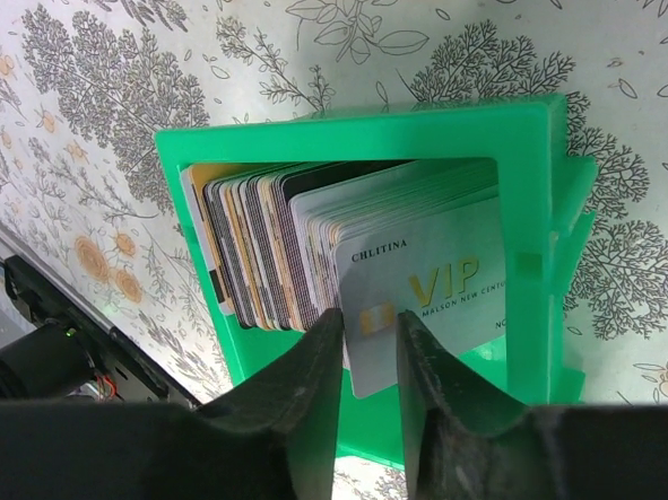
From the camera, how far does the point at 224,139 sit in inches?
5.75

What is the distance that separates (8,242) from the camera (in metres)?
0.46

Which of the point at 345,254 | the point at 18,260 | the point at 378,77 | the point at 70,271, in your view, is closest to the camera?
the point at 345,254

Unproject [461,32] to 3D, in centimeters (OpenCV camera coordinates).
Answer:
(4.4, -7.6, 16.7)

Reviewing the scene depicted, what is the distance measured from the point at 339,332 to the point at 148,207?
233 mm

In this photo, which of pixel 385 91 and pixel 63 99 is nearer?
pixel 385 91

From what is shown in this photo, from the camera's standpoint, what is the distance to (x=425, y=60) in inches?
7.01

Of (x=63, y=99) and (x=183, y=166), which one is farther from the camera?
(x=63, y=99)

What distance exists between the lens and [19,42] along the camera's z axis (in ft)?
1.04

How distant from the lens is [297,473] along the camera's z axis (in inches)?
2.38

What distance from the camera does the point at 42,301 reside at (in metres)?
0.45

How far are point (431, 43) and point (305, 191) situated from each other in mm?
77

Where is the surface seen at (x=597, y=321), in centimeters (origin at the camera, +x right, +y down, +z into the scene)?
(10.3, 2.8, 18.3)

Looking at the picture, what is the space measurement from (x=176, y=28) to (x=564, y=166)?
189 millimetres

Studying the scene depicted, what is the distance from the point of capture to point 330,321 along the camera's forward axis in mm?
127

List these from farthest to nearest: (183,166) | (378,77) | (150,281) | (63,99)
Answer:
(150,281) → (63,99) → (378,77) → (183,166)

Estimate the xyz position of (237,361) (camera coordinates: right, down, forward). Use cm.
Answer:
(-3.7, 4.4, 19.6)

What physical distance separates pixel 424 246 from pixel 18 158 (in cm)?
36.4

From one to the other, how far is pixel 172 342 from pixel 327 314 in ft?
0.90

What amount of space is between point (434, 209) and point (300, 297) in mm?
51

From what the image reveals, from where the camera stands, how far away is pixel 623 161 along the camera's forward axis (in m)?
0.15

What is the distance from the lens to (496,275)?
0.15 metres

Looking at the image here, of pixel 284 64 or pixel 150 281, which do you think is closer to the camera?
pixel 284 64
